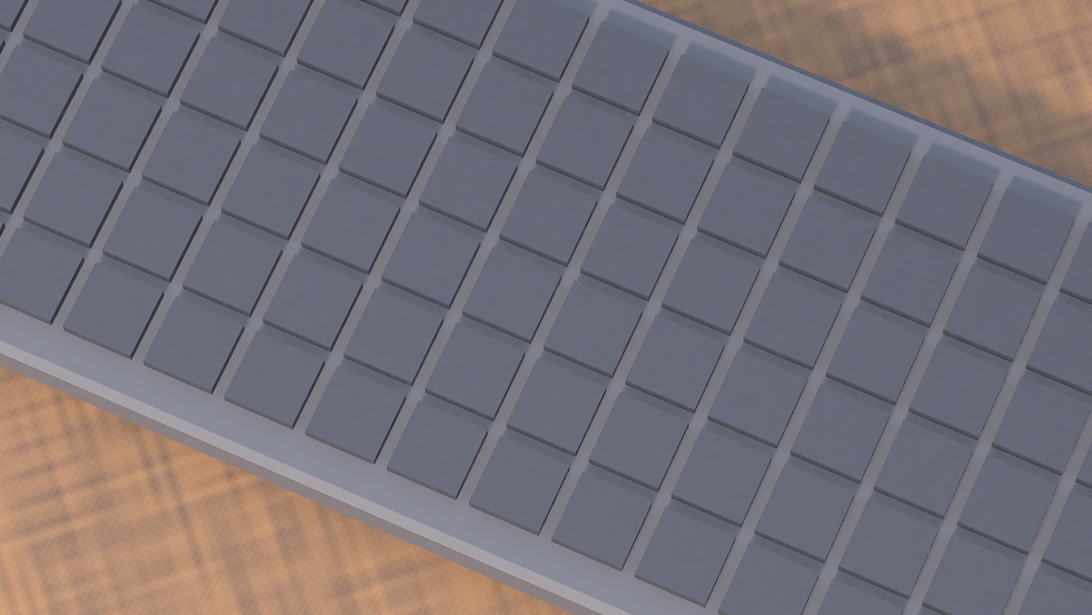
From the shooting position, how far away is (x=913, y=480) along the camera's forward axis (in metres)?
0.92

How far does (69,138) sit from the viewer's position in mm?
944

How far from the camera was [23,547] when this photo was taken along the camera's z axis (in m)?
0.93

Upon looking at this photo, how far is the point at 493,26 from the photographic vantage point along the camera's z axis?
955mm

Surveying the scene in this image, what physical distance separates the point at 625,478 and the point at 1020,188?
0.11 m

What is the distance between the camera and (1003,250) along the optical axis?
3.065 feet

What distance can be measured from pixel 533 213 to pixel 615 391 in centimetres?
4.3

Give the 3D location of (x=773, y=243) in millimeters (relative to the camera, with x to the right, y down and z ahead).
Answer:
(49, -14, 938)

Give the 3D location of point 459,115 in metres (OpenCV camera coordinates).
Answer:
(-0.019, -0.042, 0.948)

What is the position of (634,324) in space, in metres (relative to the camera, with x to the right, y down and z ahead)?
(0.019, 0.004, 0.929)

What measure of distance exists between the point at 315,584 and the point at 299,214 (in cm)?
8.0

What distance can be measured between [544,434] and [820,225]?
0.07 metres

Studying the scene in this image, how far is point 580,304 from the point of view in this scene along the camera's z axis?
93.1 cm

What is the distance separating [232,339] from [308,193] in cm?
3.6

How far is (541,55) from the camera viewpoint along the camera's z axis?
95.0 centimetres

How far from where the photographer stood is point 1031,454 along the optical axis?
919 millimetres

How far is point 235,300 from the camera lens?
93.2cm

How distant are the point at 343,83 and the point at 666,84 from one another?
7.0cm
